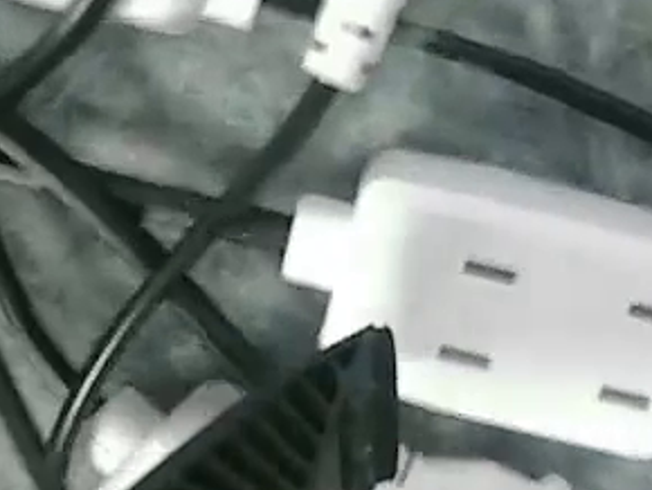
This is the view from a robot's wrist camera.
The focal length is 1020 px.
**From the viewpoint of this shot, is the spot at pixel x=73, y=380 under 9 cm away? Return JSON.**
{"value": false}

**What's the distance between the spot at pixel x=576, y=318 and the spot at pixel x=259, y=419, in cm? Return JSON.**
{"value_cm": 4.9}

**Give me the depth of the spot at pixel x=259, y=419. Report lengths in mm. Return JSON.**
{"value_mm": 105}

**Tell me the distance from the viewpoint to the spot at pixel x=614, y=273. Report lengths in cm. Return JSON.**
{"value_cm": 13.0}

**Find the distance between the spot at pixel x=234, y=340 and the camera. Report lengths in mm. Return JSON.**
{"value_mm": 152}

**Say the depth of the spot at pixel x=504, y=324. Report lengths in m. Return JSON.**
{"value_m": 0.135}

